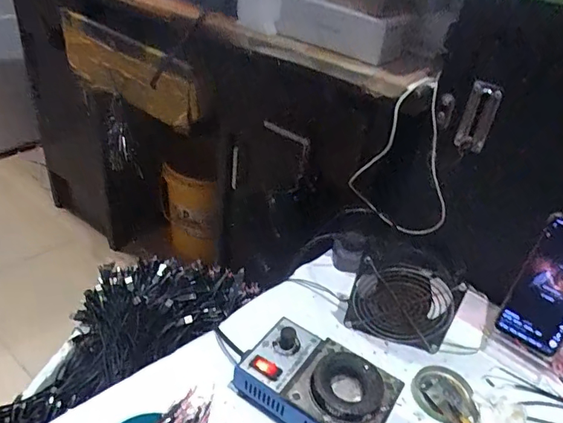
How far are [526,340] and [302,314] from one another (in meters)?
0.278

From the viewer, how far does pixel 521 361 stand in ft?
1.841

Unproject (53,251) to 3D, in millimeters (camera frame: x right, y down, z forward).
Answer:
(-702, 124, 1425)

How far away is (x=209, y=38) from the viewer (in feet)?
2.519

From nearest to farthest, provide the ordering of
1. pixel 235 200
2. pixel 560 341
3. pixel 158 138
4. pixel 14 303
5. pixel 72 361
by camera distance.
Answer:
pixel 560 341, pixel 72 361, pixel 158 138, pixel 235 200, pixel 14 303

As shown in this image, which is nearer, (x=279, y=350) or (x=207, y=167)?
(x=279, y=350)

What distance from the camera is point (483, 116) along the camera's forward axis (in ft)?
1.867

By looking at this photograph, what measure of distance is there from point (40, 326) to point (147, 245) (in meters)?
0.413

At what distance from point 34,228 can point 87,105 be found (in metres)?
0.599

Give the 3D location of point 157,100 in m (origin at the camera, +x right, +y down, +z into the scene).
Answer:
(-0.227, -0.205, 0.850)

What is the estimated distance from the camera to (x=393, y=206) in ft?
2.143

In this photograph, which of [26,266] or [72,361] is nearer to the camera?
[72,361]

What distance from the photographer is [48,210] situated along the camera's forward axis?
1467 millimetres

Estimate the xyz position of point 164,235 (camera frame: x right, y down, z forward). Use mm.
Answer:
(-357, 75, 1413)

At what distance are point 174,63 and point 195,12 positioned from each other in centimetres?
9.8

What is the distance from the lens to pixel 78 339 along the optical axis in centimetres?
84.0

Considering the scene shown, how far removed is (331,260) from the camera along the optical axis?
2.244 feet

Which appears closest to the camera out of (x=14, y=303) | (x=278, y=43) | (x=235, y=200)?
(x=278, y=43)

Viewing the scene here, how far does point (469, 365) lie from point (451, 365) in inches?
0.87

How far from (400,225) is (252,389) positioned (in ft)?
1.057

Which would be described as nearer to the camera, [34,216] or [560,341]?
[560,341]

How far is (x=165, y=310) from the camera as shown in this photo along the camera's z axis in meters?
0.835

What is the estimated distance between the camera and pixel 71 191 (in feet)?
4.558
